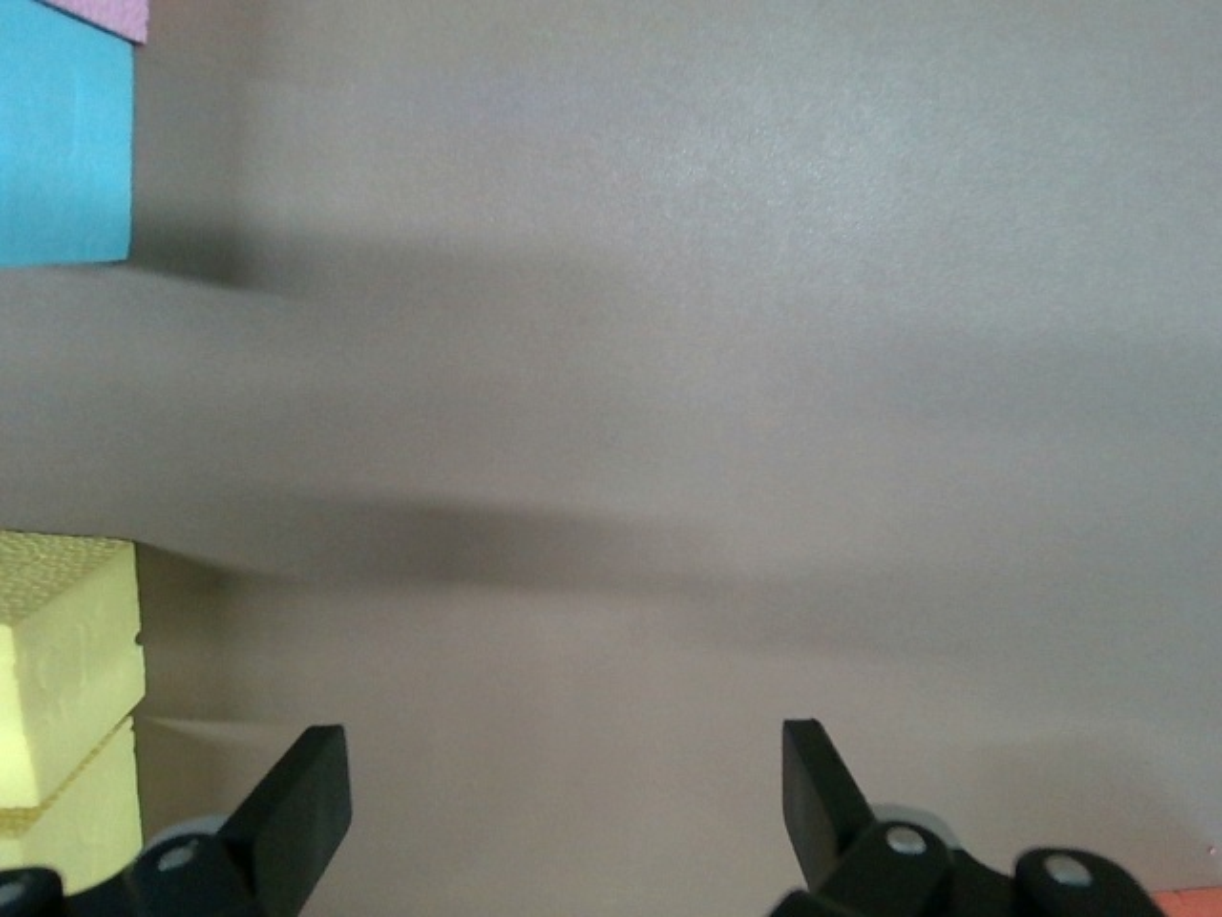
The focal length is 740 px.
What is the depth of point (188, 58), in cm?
21.2
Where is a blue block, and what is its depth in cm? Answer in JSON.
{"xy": [65, 71], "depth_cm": 18.4}
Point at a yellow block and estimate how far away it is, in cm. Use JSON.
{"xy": [69, 606], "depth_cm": 22.2}
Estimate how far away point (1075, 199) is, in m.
0.238
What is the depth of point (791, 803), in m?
0.143
